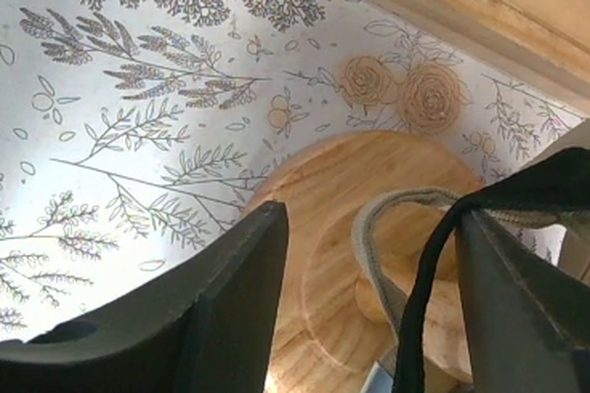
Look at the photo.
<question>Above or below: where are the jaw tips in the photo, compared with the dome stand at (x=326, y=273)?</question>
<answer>above</answer>
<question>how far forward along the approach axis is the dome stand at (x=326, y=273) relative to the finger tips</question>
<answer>~6.0 centimeters</answer>
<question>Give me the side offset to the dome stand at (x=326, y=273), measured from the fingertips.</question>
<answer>left 2.4 centimeters</answer>
